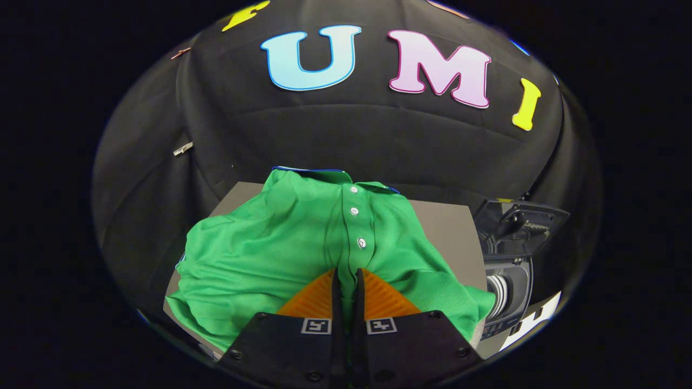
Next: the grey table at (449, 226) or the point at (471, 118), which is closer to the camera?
The grey table at (449, 226).
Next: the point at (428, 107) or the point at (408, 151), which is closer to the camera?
The point at (428, 107).
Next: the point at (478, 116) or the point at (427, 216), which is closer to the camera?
The point at (427, 216).
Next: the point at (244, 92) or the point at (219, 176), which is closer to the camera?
The point at (244, 92).
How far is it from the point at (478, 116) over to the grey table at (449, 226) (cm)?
58.3 centimeters.
